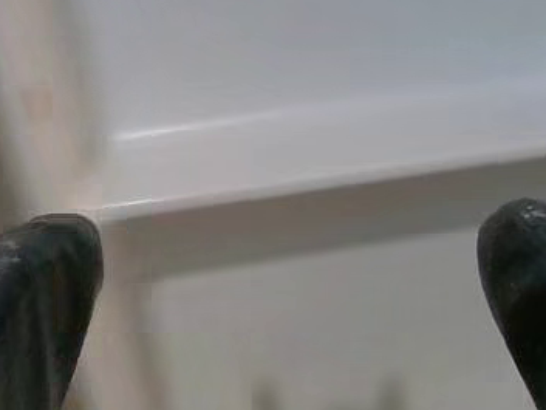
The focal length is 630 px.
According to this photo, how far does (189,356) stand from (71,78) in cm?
18.8

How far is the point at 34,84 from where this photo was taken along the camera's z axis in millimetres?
284

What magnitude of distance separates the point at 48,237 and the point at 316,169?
21.5 centimetres

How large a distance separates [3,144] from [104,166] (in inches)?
2.02

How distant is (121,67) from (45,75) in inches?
1.40

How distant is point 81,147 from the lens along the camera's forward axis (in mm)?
301

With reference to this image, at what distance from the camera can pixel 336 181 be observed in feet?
0.958

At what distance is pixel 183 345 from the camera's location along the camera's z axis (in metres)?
0.386

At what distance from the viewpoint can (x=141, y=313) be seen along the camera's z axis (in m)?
0.368

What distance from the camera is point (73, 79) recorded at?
0.294 meters

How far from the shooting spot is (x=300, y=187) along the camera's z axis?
291 mm

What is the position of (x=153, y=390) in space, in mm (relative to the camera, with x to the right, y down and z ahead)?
(-77, 120, 402)

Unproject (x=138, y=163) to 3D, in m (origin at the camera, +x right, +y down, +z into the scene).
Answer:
(-0.066, -0.020, 0.307)

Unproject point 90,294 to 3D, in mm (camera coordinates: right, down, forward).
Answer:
(-28, 14, 97)

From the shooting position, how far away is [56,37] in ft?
0.930

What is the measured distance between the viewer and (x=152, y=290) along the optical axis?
0.359 m
